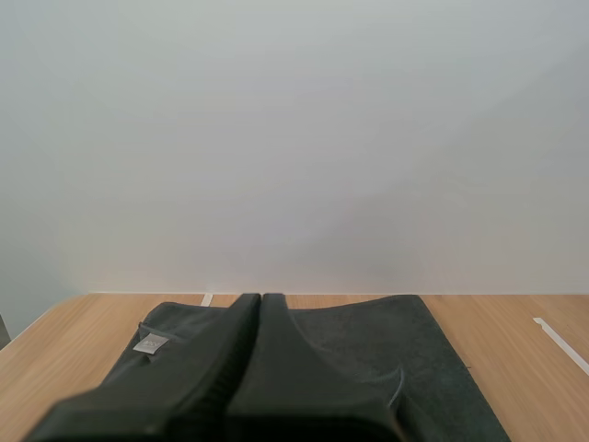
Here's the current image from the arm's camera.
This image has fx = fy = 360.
the towel @ column 368, row 342 distance from viewpoint (m): 0.421
range to the surface at column 166, row 365 (m): 0.067
estimated depth of the surface at column 153, row 127 (m): 0.439
range the towel @ column 368, row 342 to the surface at column 332, row 72 (m): 0.318
